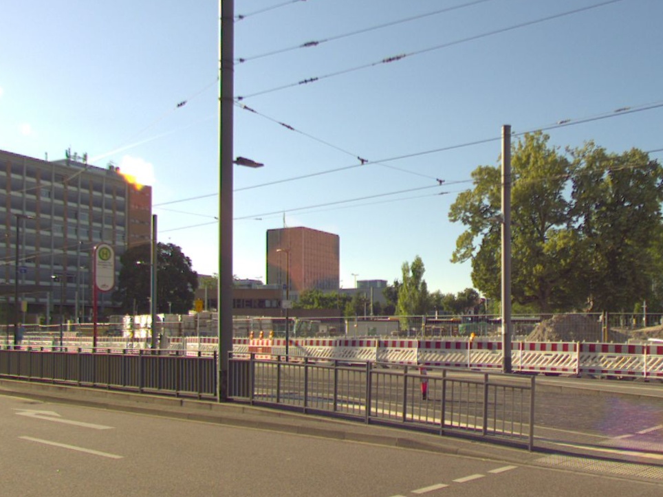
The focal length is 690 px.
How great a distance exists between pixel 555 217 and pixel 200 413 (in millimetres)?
56266

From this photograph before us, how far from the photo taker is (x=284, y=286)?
27.8 m

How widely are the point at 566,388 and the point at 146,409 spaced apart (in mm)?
10824

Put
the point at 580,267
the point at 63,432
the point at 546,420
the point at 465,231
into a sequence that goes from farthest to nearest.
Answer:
1. the point at 465,231
2. the point at 580,267
3. the point at 546,420
4. the point at 63,432

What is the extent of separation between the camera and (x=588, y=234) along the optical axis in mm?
67984

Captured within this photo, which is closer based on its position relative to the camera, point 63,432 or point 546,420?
point 63,432

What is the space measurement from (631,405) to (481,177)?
54964 mm

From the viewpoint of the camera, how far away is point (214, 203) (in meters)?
13.3

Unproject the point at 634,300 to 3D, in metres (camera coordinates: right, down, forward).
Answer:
(27.87, 4.57, 61.01)

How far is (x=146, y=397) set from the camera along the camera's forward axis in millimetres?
14687

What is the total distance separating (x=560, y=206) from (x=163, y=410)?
59.2m

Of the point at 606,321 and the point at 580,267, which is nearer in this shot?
the point at 580,267

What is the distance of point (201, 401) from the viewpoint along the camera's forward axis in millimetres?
13338

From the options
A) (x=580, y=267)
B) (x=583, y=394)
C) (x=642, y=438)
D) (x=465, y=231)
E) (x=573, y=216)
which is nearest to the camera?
(x=642, y=438)

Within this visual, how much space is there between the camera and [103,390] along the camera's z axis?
16.0m

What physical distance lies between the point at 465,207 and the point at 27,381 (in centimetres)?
5906

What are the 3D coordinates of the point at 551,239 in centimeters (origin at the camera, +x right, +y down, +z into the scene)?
(2036, -82, 6245)

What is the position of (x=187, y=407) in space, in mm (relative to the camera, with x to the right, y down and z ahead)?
(-2841, 3078, 13683)

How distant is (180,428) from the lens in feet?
40.8

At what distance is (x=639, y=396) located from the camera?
16.0 metres

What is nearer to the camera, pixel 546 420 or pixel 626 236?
pixel 546 420

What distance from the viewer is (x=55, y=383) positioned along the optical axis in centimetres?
1768

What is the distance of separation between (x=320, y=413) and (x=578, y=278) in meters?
58.3
